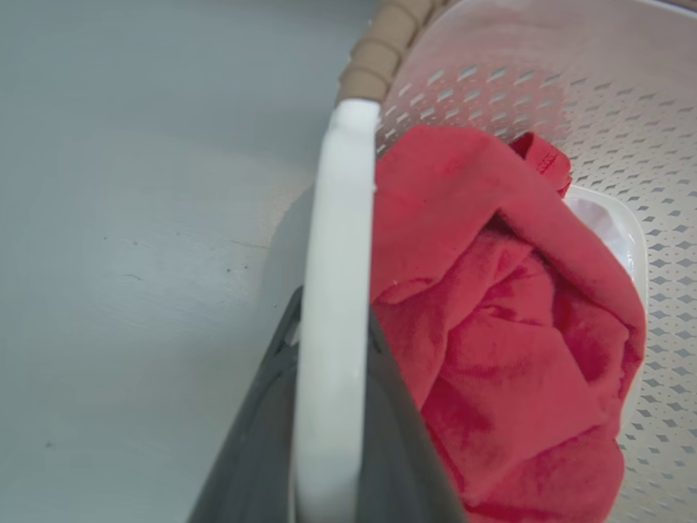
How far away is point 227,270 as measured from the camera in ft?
0.72

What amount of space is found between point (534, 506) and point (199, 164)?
229mm

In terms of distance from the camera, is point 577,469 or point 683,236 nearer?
point 577,469

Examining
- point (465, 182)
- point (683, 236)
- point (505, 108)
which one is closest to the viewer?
point (465, 182)

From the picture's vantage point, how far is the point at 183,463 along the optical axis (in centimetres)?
20.6

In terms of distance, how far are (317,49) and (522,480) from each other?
250mm

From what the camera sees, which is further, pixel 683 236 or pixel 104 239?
pixel 683 236

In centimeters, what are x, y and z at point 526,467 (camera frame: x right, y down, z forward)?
(6.6, 7.7, 14.0)

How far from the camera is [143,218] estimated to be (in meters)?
0.21

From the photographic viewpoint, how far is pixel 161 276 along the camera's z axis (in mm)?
210

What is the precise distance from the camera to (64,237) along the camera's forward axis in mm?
197

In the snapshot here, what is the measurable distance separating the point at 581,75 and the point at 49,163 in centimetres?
26.5

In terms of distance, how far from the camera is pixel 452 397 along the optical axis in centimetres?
13.6

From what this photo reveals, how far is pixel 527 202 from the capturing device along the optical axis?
13.3 centimetres

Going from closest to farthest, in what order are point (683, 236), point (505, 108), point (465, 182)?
point (465, 182) → point (505, 108) → point (683, 236)

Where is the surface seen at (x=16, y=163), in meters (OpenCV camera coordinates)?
(-0.177, -0.053, 0.191)

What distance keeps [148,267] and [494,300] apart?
17.8 cm

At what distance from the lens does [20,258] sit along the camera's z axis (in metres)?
0.19

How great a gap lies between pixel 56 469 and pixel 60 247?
121 mm

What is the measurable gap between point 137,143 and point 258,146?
0.07 meters

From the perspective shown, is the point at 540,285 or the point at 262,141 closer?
the point at 540,285

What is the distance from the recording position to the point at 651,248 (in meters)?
0.28

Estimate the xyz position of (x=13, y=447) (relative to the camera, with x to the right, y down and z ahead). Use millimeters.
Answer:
(-179, 99, 182)
